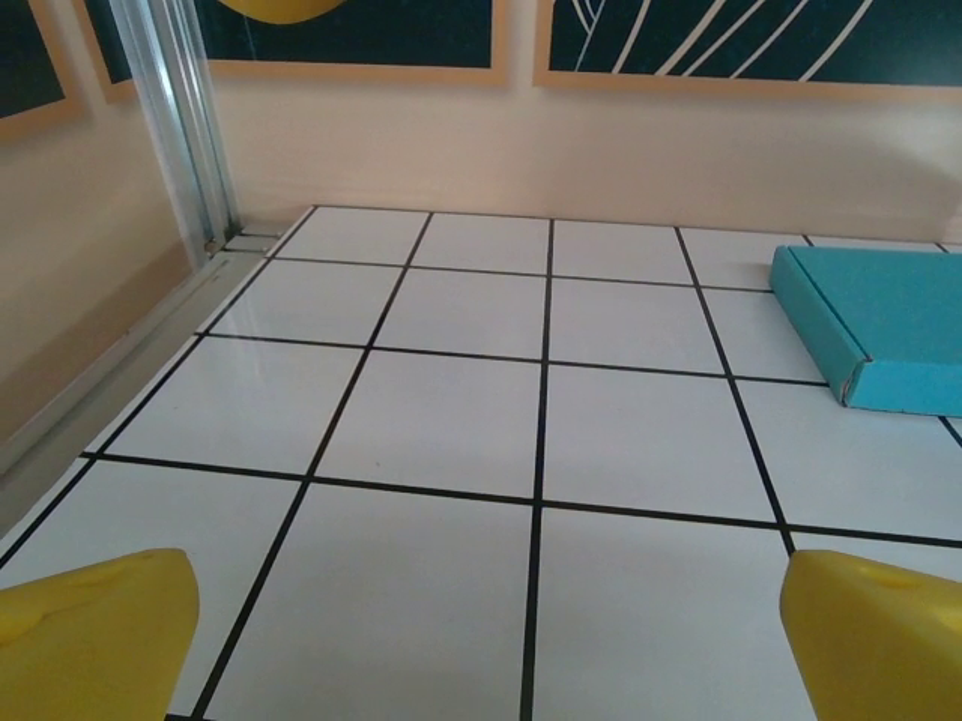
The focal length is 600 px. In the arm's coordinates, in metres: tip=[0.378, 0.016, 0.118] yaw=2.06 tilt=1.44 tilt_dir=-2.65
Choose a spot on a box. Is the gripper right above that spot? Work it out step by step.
Box: at (877, 314)
Spot straight below the gripper: below the picture
Error right in the picture ≈ 0.213 m
Error up in the picture ≈ 0.221 m
Picture right, in the arm's axes = (cos(yaw), sin(yaw)) = (cos(2.06), sin(2.06)) = (-0.470, 0.883)
Picture up, in the arm's axes = (-sin(yaw), cos(yaw)) = (-0.883, -0.470)
Move = error right × picture right + error up × picture up = 0.213 × (-0.470, 0.883) + 0.221 × (-0.883, -0.470) = (-0.295, 0.084) m
Goal = tip + move = (0.378, 0.016) + (-0.295, 0.084) = (0.083, 0.100) m
Distance to move = √((-0.295)² + 0.084²) = 0.307 m
Lined up (within 0.02 m)? 0.307 ≥ 0.02, so no
